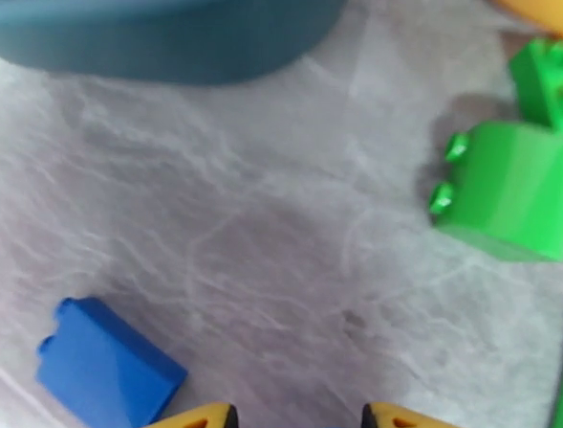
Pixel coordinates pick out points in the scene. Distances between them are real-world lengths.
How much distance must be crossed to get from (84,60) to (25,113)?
0.048 metres

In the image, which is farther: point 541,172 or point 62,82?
point 62,82

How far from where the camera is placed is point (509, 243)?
0.282 feet

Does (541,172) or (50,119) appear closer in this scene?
(541,172)

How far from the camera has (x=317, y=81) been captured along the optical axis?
118mm

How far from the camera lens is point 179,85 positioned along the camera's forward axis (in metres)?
0.120

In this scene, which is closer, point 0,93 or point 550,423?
point 550,423

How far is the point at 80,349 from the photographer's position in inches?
3.83

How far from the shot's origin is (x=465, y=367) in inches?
4.23

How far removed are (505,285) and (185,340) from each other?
3.89 inches

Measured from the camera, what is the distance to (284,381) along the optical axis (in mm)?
109

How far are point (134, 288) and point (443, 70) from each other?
119 millimetres

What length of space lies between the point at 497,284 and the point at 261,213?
7.6 cm

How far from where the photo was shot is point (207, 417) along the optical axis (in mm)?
79

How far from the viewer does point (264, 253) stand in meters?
0.113

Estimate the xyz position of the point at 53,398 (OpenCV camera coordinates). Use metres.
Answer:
(-0.081, 0.064, 0.111)

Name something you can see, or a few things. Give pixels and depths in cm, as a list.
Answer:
- marble table (268, 236): 11.4 cm
- teal tub (171, 34): 6.9 cm

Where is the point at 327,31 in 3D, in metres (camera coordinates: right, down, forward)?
(0.013, -0.054, 0.110)
